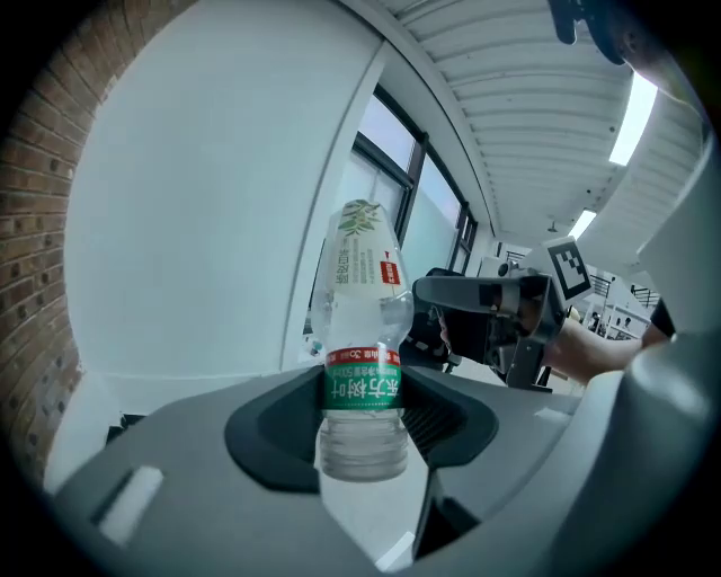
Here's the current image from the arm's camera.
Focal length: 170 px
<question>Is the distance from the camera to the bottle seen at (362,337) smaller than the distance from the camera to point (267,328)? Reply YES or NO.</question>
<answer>YES.</answer>
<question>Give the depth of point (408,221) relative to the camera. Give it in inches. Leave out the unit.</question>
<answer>60.1</answer>
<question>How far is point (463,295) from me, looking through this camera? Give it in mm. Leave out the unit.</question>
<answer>140</answer>
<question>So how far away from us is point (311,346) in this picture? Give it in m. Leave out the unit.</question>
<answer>1.085</answer>
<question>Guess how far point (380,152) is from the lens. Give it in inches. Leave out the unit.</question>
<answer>44.2</answer>
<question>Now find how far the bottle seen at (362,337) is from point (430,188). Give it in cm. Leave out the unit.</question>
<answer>226.9</answer>
